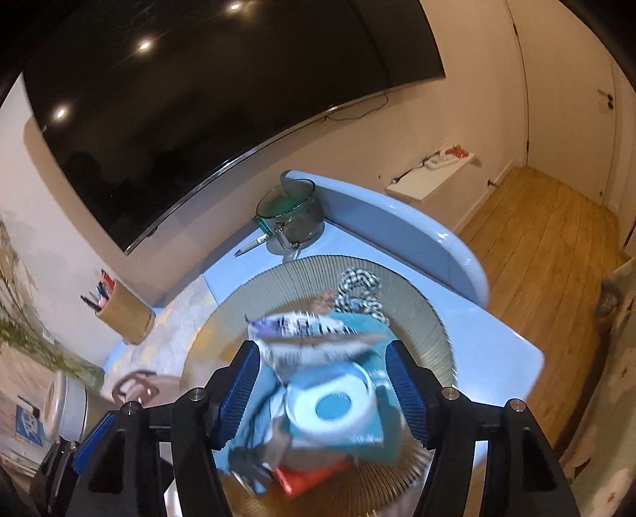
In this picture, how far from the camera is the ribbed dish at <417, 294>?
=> ~20.5 centimeters
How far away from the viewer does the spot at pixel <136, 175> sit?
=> ~27.6 centimeters
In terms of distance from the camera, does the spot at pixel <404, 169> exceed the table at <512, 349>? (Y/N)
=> Y
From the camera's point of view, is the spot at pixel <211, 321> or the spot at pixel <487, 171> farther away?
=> The spot at pixel <487, 171>
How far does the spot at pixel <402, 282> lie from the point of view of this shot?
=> ~21.9 centimeters
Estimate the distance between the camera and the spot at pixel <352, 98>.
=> ~40.7 centimeters
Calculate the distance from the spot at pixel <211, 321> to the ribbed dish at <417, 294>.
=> ~22.9 centimeters
